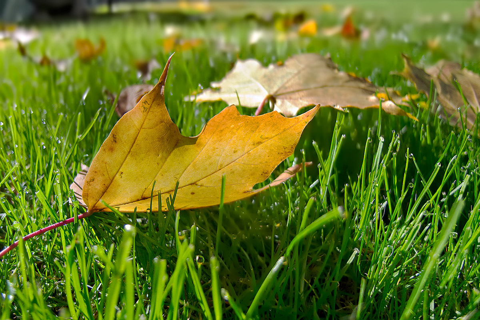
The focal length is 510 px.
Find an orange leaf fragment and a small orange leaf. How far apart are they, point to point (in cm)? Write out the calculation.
Orange leaf fragment: at (186, 158), depth: about 20.8 cm
Small orange leaf: at (180, 43), depth: about 69.1 cm
Difference in the image plane: about 16.7 cm
Depth difference = 69.1 - 20.8 = 48.3 cm
Distance = sqrt(difference in the image plane^2 + depth difference^2) = sqrt(16.7^2 + 48.3^2) = 51.1 cm
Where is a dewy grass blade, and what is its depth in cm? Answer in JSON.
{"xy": [314, 227], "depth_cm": 16.6}
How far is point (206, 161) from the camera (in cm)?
20.7
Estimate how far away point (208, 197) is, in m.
0.209
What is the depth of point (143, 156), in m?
0.203
